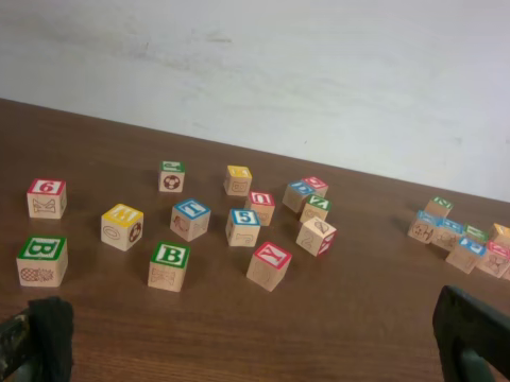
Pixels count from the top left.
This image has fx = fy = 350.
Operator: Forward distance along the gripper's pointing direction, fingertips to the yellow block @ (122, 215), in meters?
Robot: around 0.225 meters
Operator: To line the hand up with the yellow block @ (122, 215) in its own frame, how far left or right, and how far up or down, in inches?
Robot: 4.7 inches to the left / 3.9 inches down
